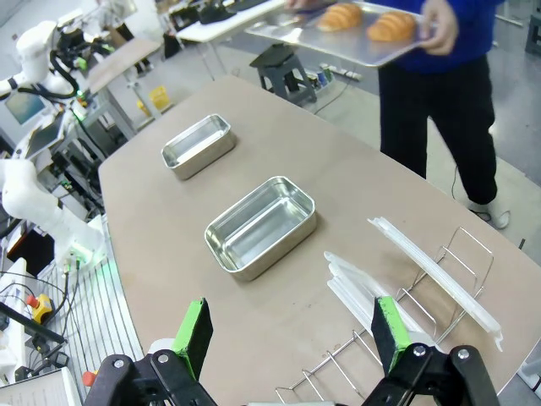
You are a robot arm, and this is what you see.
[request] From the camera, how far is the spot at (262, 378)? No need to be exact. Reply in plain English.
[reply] From the viewpoint of this photo, the spot at (262, 378) is 41 cm away.
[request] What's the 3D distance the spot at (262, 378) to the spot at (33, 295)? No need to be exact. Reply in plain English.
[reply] The real-world distance between the spot at (262, 378) and the spot at (33, 295) is approximately 119 cm.
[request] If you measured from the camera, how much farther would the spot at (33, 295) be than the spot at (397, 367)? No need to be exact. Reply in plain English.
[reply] The range offset of the spot at (33, 295) beyond the spot at (397, 367) is 96 cm.
